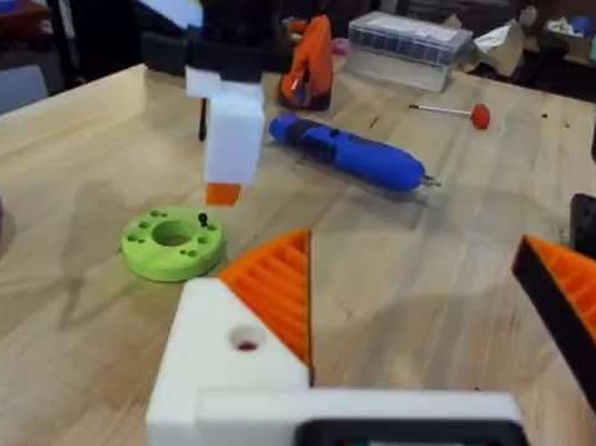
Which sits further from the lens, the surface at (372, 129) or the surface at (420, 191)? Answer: surface at (372, 129)
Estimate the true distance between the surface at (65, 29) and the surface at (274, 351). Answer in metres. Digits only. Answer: 2.76
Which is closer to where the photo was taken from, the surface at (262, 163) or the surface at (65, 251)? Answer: surface at (65, 251)
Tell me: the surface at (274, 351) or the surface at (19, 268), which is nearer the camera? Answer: surface at (274, 351)
